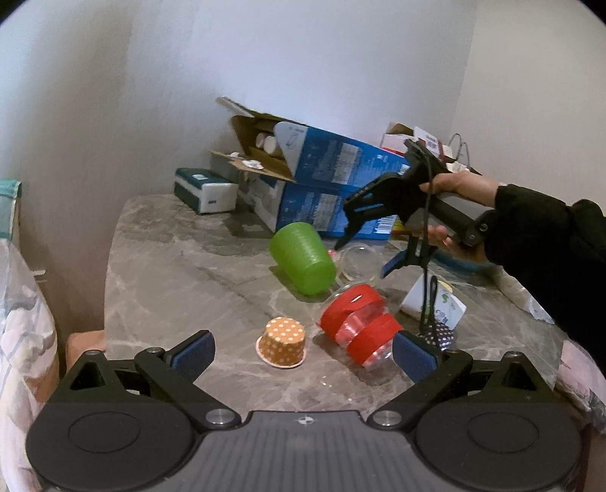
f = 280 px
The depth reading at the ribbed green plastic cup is 36.0cm.
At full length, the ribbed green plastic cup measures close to 9.9cm.
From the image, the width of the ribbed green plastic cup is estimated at 6.2cm.
